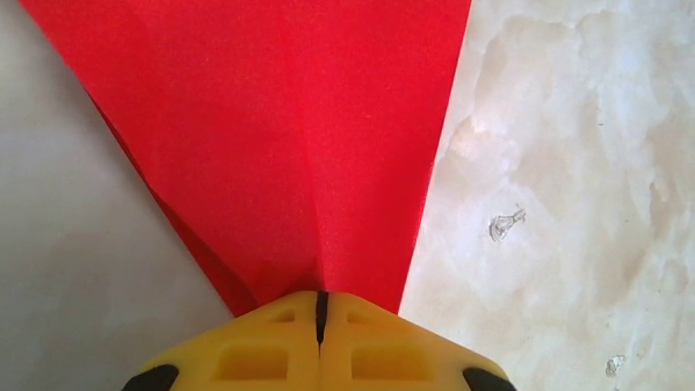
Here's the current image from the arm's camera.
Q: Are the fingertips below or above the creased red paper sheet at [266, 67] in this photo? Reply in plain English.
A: In the photo, the fingertips are below the creased red paper sheet at [266, 67].
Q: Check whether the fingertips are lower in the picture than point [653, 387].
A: No.
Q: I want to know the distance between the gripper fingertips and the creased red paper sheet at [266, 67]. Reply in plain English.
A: My estimate: 2.0 inches.
